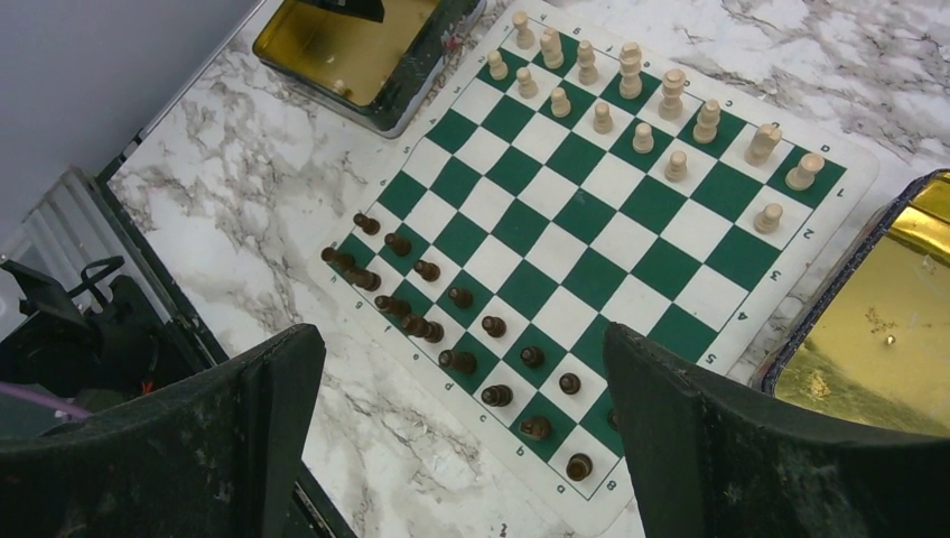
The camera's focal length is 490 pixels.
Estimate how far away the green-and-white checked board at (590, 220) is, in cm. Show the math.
True size: about 33.4 cm
Opposite edges: (448, 408), (701, 75)
Size in pixels = sqrt((701 - 448)^2 + (408 - 75)^2) = 418 px
Distance from the camera = focal length * true size / size in pixels = 490 * 33.4 / 418 = 39.2 cm
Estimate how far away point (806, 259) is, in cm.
33.3
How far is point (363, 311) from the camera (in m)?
0.43
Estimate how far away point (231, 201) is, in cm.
50.9
